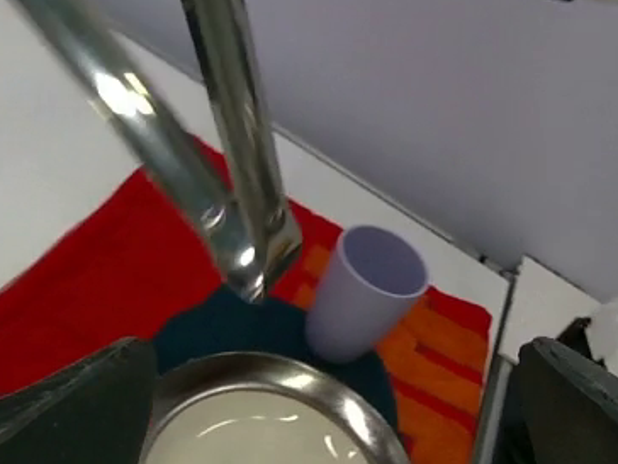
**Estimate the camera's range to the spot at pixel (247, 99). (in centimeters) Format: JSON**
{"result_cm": 19.3}

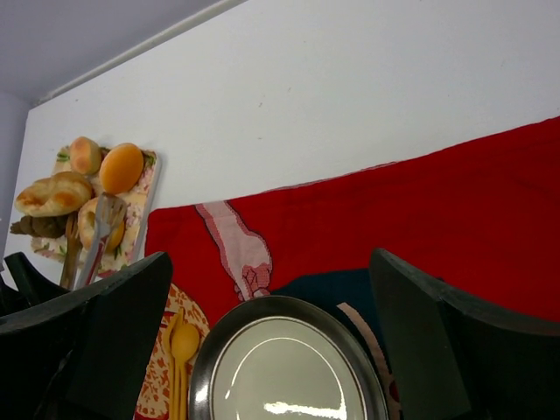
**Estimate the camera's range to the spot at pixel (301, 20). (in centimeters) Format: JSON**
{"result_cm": 47.5}

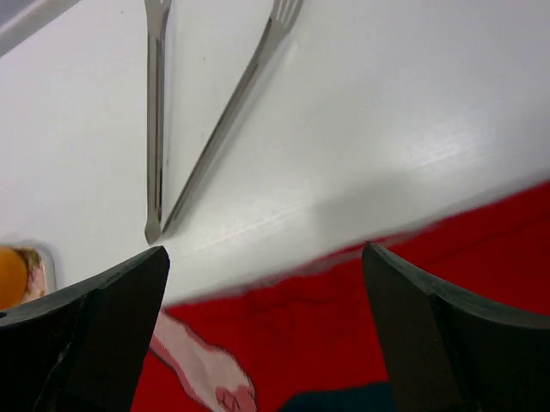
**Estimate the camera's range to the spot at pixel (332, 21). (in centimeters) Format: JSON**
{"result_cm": 27.2}

